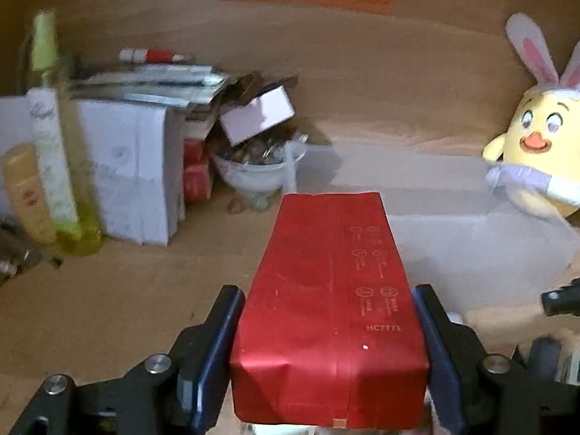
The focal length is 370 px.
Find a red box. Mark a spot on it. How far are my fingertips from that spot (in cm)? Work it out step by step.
Where the fingertips would meet: at (327, 296), depth ≈ 13.1 cm
Red box: at (329, 341), depth ≈ 9.1 cm
Ahead = object depth - fingertip depth = 9.1 - 13.1 = -4.0 cm
Right of the fingertips ≈ 0.1 cm
Down from the fingertips ≈ 0.2 cm
Total distance = √(ahead² + right² + down²) = √((-4.0)² + 0.1² + 0.2²) = 4.0 cm
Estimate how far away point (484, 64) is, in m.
0.451
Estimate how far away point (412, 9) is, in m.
0.400
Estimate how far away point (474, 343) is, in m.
0.083
